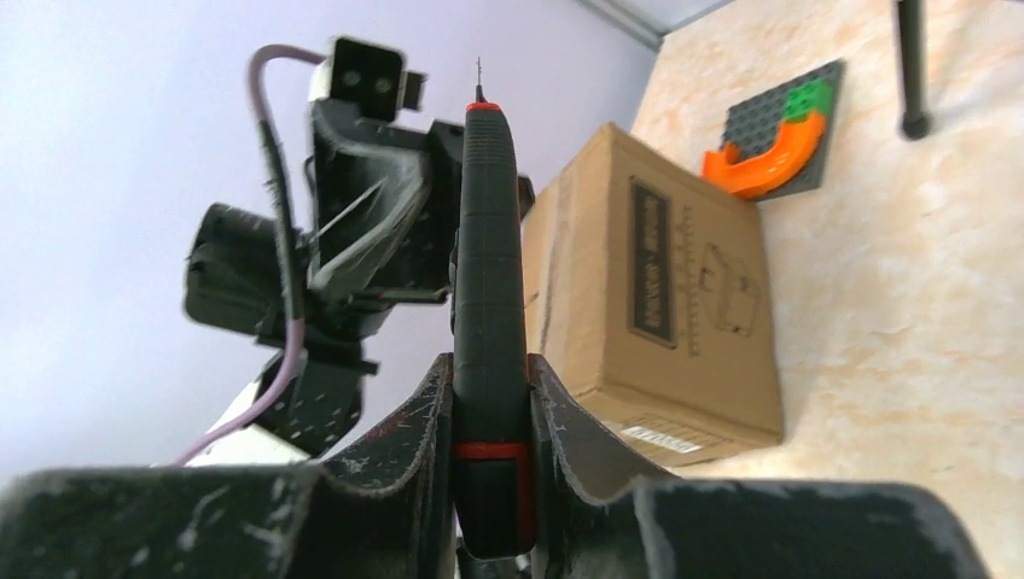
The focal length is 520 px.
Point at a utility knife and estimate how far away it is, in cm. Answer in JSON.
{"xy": [488, 229], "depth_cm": 14.1}
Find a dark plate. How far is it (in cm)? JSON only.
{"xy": [761, 109], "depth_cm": 54.3}
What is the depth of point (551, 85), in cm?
80.5
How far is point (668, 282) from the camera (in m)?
0.406
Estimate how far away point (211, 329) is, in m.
0.673
